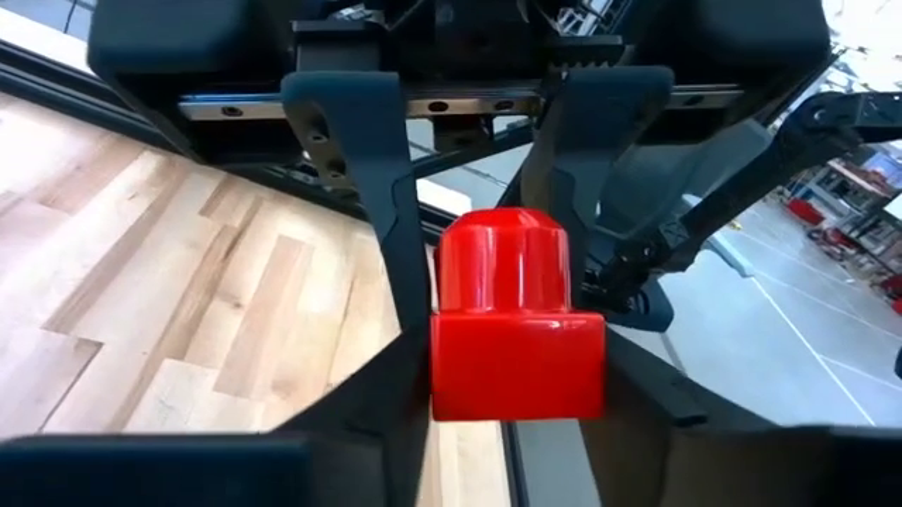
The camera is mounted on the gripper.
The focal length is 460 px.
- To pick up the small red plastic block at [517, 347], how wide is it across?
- Maybe 3.0 centimeters.
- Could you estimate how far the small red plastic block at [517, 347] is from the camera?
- 8.3 centimeters, roughly.
